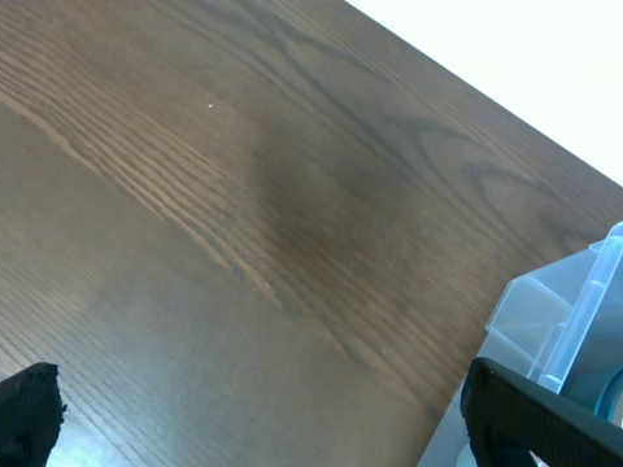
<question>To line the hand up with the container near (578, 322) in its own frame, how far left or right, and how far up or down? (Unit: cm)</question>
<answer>22.7 right, 11.1 down</answer>
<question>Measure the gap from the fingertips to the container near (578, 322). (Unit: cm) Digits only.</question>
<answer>30.2</answer>
